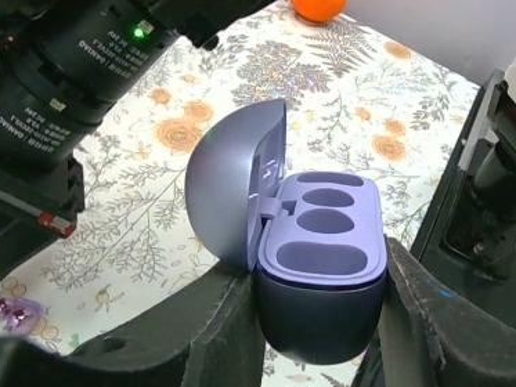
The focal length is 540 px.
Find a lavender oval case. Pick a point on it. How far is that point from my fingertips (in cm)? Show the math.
Where the fingertips would meet: at (323, 246), depth ≈ 14.9 cm
Lavender oval case: at (306, 230), depth ≈ 11.8 cm
Forward = object depth - fingertip depth = 11.8 - 14.9 = -3.1 cm
Right of the fingertips ≈ -0.3 cm
Down from the fingertips ≈ -0.7 cm
Distance = sqrt(forward^2 + right^2 + down^2) = sqrt((-3.1)^2 + (-0.3)^2 + (-0.7)^2) = 3.2 cm
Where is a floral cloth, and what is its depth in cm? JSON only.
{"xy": [376, 112], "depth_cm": 62.7}
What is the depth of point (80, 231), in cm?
39.7
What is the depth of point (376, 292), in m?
0.108
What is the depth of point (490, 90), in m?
0.757
